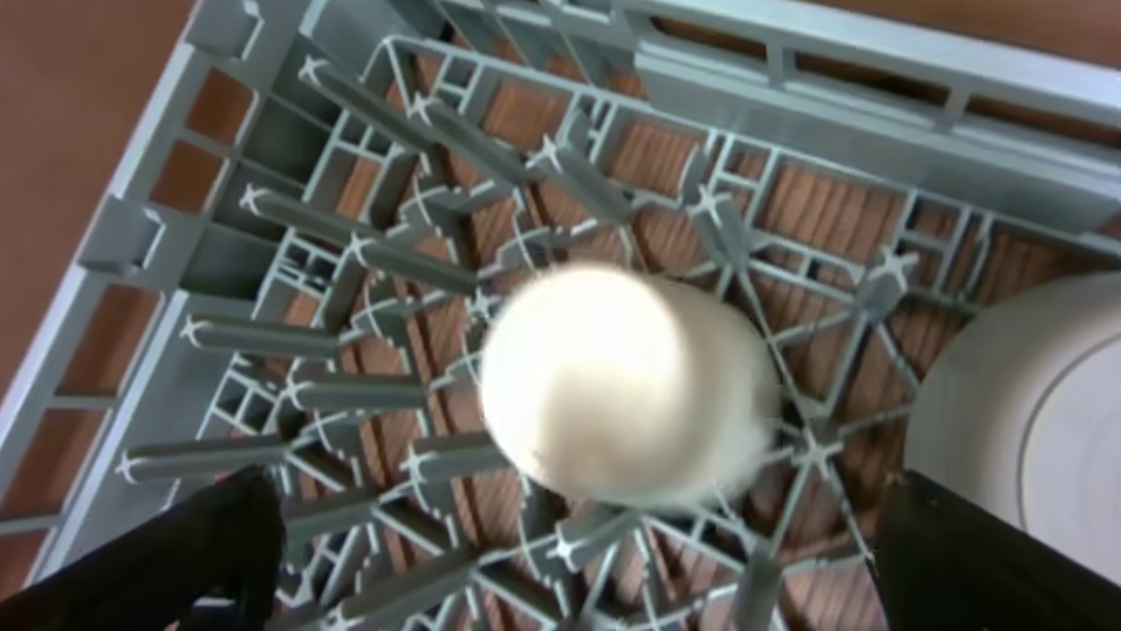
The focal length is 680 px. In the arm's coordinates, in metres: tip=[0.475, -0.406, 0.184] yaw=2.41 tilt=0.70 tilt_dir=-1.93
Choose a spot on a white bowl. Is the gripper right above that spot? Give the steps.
White bowl: pixel (1105, 429)
Spot straight below the gripper: (664, 465)
Gap right in the image ~ 0.097 m
Gap up in the image ~ 0.009 m
Image right, in the arm's axes = (cos(yaw), sin(yaw)) = (cos(2.41), sin(2.41)) = (-0.744, 0.668)
Image up, in the arm's axes = (-sin(yaw), cos(yaw)) = (-0.668, -0.744)
Move = gap right * image right + gap up * image up = 0.097 * (-0.744, 0.668) + 0.009 * (-0.668, -0.744) = (-0.078, 0.058) m
Goal = tip + move = (0.475, -0.406) + (-0.078, 0.058) = (0.397, -0.348) m
Length of the move = sqrt((-0.078)**2 + 0.058**2) = 0.097 m
Lined up (within 0.02 m)? 0.097 >= 0.02, so no
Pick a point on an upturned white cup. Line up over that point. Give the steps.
Upturned white cup: pixel (625, 391)
Spot straight below the gripper: (664, 465)
Gap right in the image ~ -0.008 m
Gap up in the image ~ 0.017 m
Image right, in the arm's axes = (cos(yaw), sin(yaw)) = (cos(2.41), sin(2.41)) = (-0.744, 0.668)
Image up, in the arm's axes = (-sin(yaw), cos(yaw)) = (-0.668, -0.744)
Move = gap right * image right + gap up * image up = -0.008 * (-0.744, 0.668) + 0.017 * (-0.668, -0.744) = (-0.005, -0.018) m
Goal = tip + move = (0.475, -0.406) + (-0.005, -0.018) = (0.470, -0.424) m
Length of the move = sqrt((-0.005)**2 + (-0.018)**2) = 0.019 m
Already lined up (within 0.02 m)? 0.019 < 0.02, so yes
